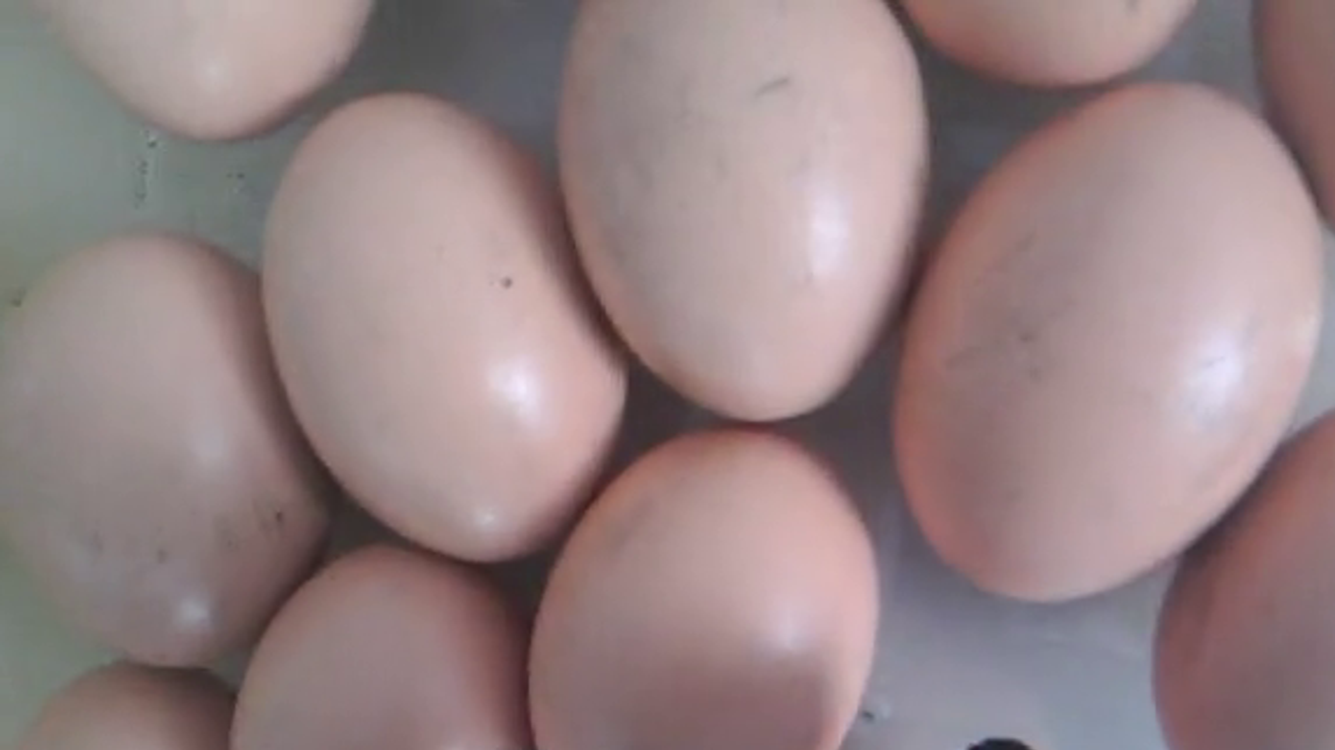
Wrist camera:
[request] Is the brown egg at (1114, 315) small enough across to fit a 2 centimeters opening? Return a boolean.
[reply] false
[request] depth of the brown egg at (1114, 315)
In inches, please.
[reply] That's 4.4 inches.
